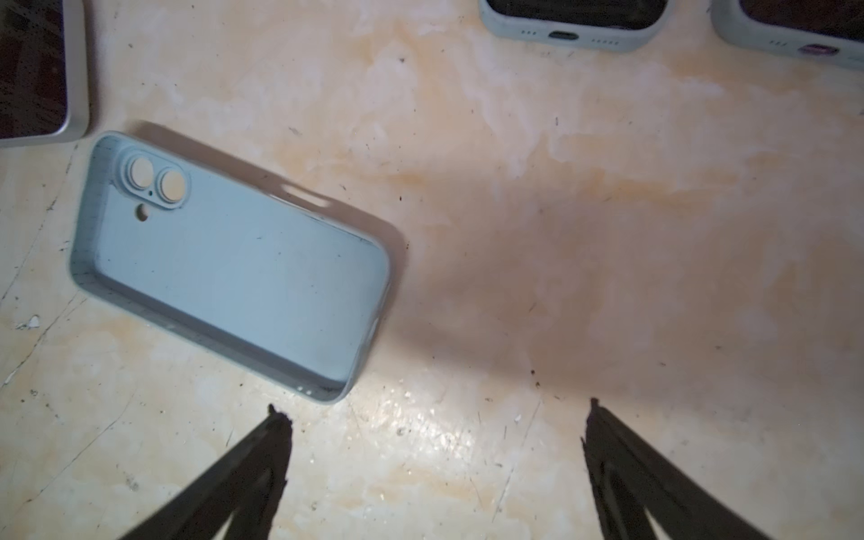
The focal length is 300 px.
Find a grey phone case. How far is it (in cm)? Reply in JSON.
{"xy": [235, 268], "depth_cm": 14.5}
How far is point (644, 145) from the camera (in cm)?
12.5
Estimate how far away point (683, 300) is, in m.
0.13
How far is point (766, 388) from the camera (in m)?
0.12
